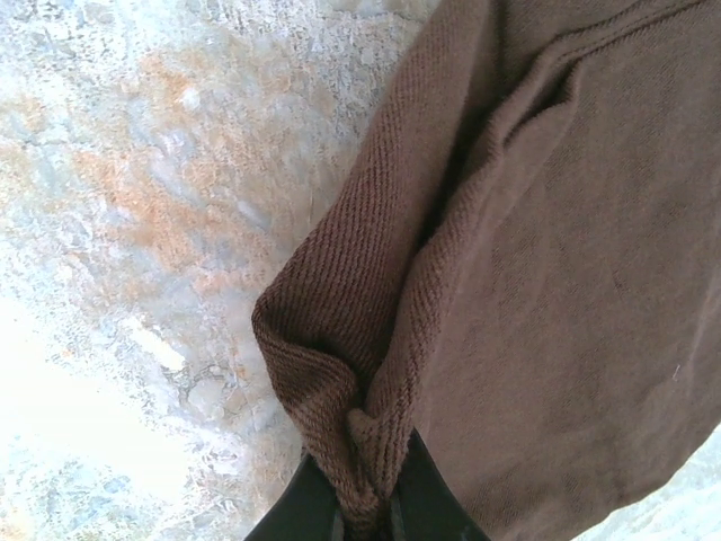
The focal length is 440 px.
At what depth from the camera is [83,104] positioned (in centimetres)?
11.3

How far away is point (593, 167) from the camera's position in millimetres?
179

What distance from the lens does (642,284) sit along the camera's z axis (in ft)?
0.701

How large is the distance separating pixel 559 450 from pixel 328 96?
209 mm

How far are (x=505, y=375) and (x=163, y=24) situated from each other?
18.0cm

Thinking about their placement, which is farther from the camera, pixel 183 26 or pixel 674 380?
pixel 674 380

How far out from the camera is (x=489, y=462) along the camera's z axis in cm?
21.3

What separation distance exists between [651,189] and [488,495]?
165 millimetres

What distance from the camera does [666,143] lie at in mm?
190

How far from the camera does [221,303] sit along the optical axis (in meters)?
0.143

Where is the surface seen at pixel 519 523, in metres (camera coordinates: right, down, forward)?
(0.085, 0.132, 0.232)

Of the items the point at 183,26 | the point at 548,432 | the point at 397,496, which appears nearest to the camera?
the point at 397,496

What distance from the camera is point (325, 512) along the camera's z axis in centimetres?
5.6

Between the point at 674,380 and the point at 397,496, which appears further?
the point at 674,380

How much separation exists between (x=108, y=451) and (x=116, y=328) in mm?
44

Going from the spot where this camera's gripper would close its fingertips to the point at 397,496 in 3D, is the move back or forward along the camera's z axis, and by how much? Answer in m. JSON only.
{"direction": "back", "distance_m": 0.037}

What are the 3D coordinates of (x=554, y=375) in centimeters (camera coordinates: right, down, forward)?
(9.3, 4.8, 21.0)

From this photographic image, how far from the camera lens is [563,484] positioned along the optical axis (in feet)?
0.787

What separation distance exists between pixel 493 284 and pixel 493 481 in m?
0.110

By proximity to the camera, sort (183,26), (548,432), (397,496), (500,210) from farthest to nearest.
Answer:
(548,432) → (500,210) → (183,26) → (397,496)

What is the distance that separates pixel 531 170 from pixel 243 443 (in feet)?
0.479

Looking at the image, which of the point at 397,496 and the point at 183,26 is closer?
the point at 397,496

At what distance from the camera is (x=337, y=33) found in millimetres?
132

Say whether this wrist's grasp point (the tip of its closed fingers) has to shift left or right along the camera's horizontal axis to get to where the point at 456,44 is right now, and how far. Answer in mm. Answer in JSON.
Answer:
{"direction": "right", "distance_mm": 27}

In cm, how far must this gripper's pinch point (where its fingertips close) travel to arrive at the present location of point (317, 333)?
2.4

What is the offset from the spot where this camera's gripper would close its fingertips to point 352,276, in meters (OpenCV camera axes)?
(-0.003, -0.032, 0.008)

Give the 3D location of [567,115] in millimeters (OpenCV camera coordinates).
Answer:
(75, -58, 159)
